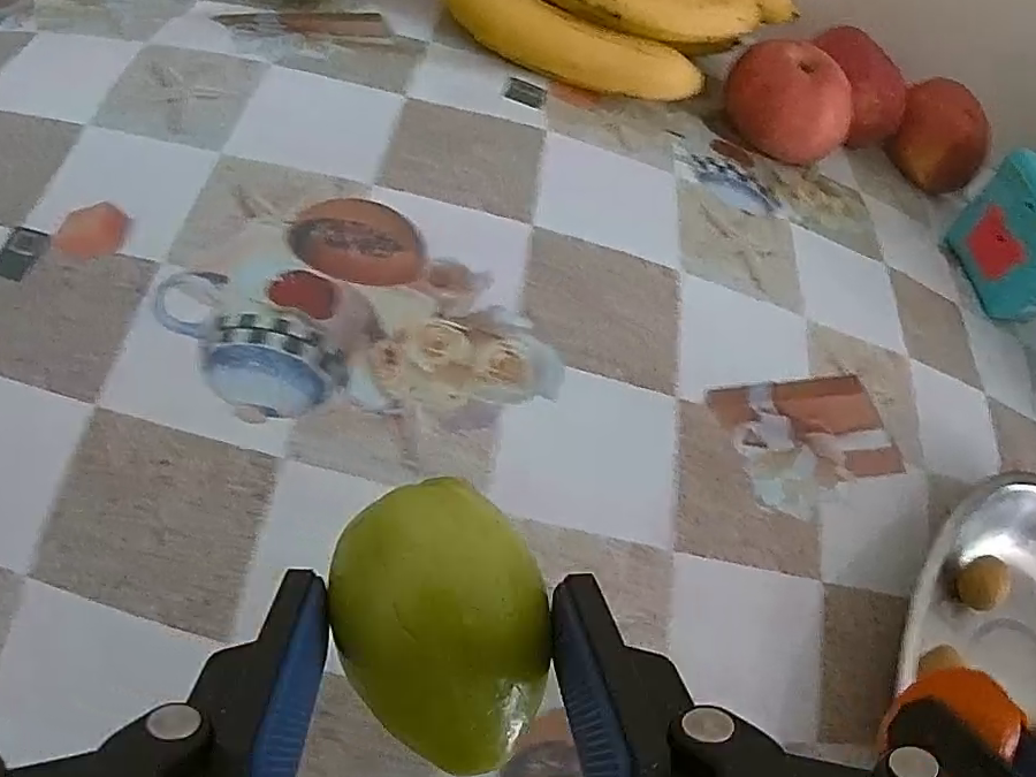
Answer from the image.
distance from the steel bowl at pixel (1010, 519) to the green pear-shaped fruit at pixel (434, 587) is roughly 29 cm
